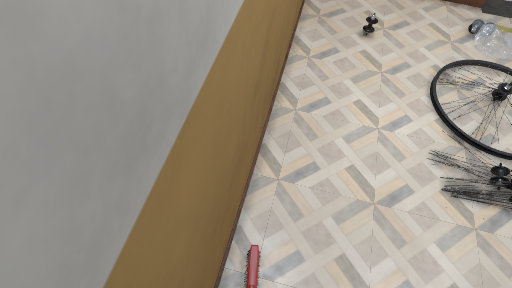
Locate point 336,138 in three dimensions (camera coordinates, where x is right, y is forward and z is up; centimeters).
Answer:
(37.1, 153.7, 2.5)

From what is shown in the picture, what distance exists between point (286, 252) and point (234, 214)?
24.4 centimetres

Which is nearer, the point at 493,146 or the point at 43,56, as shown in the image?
the point at 43,56

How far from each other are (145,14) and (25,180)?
0.488ft

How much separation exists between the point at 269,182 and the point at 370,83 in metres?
0.81

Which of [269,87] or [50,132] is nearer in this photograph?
[50,132]

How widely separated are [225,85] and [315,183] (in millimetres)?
914

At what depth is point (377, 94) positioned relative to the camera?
1713 mm

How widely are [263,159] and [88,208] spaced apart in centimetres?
121.7

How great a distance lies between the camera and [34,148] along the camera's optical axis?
7.02 inches

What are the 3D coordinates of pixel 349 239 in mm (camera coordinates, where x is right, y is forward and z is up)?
(355, 1268, -363)

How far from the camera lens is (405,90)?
68.51 inches

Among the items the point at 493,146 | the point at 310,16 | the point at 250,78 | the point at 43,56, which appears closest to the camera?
the point at 43,56

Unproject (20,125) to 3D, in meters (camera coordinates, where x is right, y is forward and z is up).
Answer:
(-0.117, 0.165, 0.009)

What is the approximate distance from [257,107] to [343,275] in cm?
67.1

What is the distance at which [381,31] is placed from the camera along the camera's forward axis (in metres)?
2.02

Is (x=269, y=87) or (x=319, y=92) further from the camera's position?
(x=319, y=92)

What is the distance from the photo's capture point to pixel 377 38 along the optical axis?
1976 millimetres

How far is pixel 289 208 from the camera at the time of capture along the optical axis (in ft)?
4.35

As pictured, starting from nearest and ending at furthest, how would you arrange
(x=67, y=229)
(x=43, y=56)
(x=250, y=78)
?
1. (x=43, y=56)
2. (x=67, y=229)
3. (x=250, y=78)

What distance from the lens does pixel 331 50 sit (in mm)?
1891

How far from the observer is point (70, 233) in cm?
22.9

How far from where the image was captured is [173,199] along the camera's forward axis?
440mm
